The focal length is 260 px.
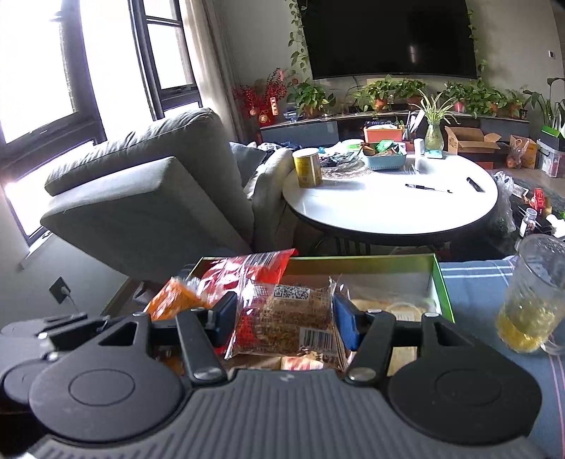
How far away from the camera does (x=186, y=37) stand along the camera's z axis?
5.364 feet

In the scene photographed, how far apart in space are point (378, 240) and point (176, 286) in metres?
0.491

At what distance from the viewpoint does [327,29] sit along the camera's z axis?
5.736 ft

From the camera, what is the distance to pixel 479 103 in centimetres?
165.2

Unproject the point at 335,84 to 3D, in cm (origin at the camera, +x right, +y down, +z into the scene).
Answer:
(45.8, -136.2, 207.7)

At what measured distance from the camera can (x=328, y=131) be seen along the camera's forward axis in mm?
2102

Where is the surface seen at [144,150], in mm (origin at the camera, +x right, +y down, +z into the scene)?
(-284, -171, 457)

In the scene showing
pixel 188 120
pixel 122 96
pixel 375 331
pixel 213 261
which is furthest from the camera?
pixel 122 96

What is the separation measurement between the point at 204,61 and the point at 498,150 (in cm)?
256.0

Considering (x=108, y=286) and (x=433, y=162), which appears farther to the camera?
(x=108, y=286)

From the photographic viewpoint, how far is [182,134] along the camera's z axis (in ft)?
1.484

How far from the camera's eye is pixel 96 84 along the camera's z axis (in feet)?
3.366

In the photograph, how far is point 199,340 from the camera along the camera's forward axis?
7.2cm

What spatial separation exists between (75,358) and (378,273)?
27.4 cm

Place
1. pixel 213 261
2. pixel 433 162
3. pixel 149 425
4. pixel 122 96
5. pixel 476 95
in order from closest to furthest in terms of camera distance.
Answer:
pixel 149 425
pixel 213 261
pixel 433 162
pixel 122 96
pixel 476 95

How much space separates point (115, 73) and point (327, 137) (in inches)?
68.10

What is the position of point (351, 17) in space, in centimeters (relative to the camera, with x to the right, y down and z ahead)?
(57.8, -188.3, 164.0)

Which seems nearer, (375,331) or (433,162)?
(375,331)

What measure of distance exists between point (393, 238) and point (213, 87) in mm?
2015

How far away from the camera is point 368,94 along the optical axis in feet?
6.324

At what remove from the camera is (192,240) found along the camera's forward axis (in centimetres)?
53.1

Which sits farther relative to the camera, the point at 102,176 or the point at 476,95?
the point at 476,95

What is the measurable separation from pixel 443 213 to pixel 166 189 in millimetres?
631
